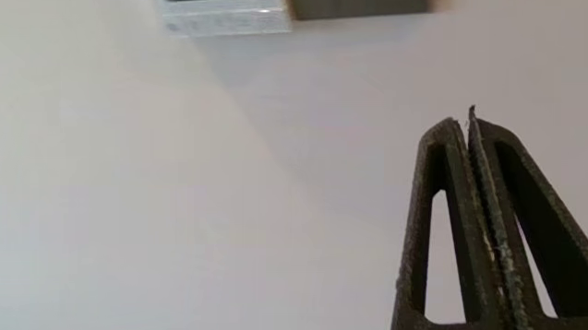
By my estimate, pixel column 436, row 73 is 421 millimeters from the camera.
Pixel column 177, row 220 appears at a camera distance of 590 millimeters.
Between pixel column 120, row 74 and pixel column 532, row 22, the nearer to the camera turns out to be pixel column 532, row 22.
